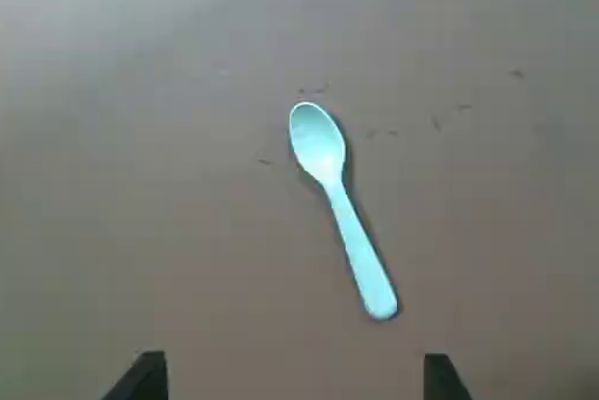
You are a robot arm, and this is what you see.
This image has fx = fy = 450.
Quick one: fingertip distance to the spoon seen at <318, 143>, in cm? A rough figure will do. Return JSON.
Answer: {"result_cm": 16}
